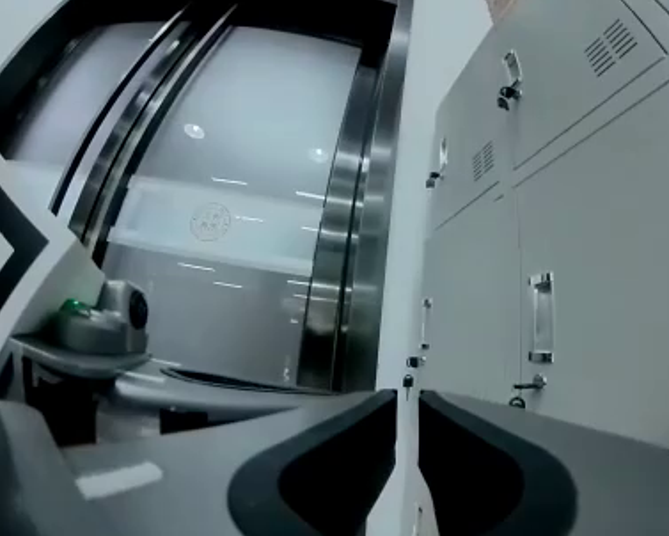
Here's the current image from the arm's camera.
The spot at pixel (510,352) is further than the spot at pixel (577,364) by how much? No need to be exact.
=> about 11 centimeters
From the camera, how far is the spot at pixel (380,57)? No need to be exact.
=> about 101 centimeters
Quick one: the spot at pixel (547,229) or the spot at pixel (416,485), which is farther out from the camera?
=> the spot at pixel (416,485)
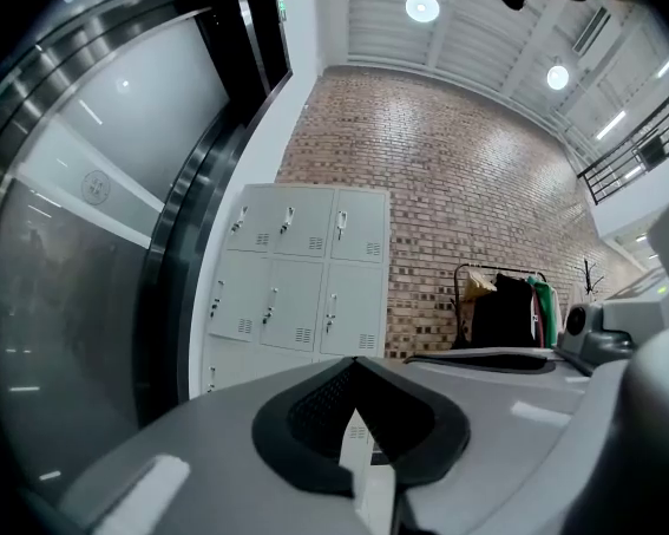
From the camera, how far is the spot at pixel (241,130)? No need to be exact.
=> about 95 centimeters
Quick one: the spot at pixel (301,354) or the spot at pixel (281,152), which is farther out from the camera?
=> the spot at pixel (281,152)
